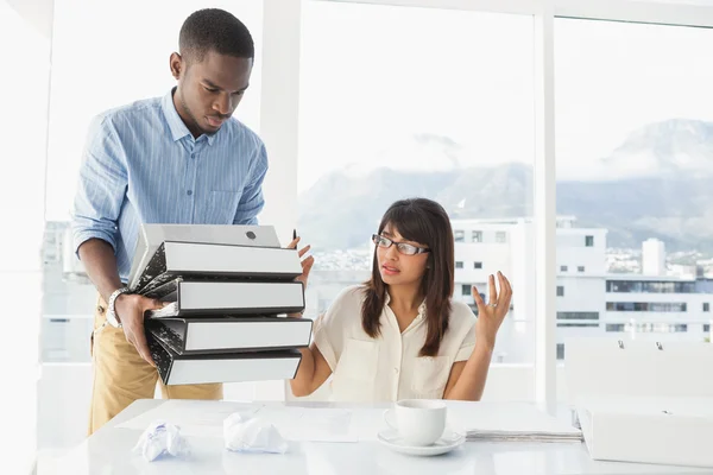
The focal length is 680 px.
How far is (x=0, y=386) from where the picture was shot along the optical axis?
285 cm

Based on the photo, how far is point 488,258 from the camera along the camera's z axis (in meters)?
3.02

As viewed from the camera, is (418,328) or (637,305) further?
(637,305)

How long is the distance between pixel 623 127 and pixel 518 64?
0.58 meters

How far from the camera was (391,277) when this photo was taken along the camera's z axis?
1886 millimetres

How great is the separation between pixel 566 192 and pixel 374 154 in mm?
923

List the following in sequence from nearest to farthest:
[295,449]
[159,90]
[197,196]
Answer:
1. [295,449]
2. [197,196]
3. [159,90]

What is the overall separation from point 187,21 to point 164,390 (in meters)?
0.93

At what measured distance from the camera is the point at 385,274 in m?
1.89

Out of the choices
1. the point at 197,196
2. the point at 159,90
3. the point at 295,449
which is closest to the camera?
the point at 295,449

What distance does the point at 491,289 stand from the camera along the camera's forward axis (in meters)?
1.60

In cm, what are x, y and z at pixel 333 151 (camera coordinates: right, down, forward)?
(-10, -37, 289)

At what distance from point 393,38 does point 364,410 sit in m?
2.03

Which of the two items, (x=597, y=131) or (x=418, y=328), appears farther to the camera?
(x=597, y=131)

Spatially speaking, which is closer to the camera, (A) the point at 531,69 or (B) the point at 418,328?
(B) the point at 418,328

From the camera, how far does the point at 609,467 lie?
0.97 meters

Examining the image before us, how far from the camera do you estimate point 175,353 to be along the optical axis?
1.10 m

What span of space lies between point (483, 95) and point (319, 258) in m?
1.03

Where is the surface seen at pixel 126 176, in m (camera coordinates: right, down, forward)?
(-0.58, -0.15, 1.70)

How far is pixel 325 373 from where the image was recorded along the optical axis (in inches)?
73.7

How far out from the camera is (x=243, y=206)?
1.93 meters

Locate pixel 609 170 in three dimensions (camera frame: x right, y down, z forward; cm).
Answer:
(117, -31, 315)

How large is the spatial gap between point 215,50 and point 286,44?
1.30 m
